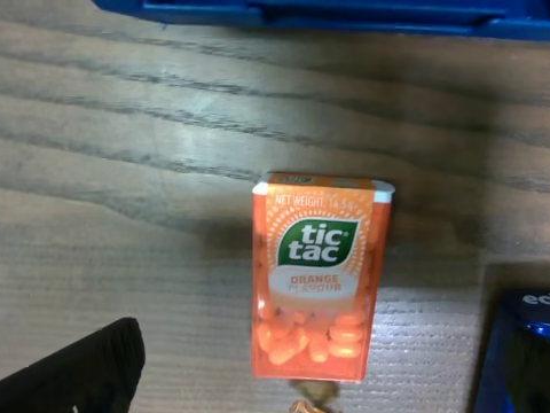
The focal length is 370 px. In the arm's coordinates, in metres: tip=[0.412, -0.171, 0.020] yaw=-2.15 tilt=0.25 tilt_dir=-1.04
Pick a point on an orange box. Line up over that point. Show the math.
Orange box: at (321, 291)
Going straight down, the gripper lands at: (312, 312)
Error right in the image ≈ 0.003 m
Error up in the image ≈ 0.007 m
Image right, in the arm's axes = (cos(yaw), sin(yaw)) = (cos(-2.15), sin(-2.15)) = (-0.547, -0.837)
Image up, in the arm's axes = (-sin(yaw), cos(yaw)) = (0.837, -0.547)
Move = error right × image right + error up × image up = 0.003 × (-0.547, -0.837) + 0.007 × (0.837, -0.547) = (0.004, -0.006) m
Target = tip + move = (0.412, -0.171) + (0.004, -0.006) = (0.416, -0.177) m
Length of the move = √(0.004² + (-0.006)²) = 0.007 m
Lined up to begin with (within 0.02 m)? 0.007 < 0.02, so yes
